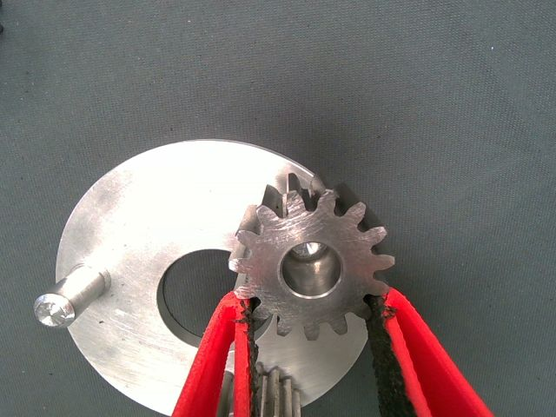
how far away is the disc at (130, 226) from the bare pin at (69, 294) Estimated: 3.2 centimeters.
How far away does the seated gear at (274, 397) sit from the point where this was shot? Roughly 13.8 centimeters from the viewpoint.
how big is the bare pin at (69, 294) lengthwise Probably 2.8 centimeters.
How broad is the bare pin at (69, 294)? Maybe 1.4 centimeters.
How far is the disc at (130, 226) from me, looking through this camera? Depth: 13.3 centimeters.
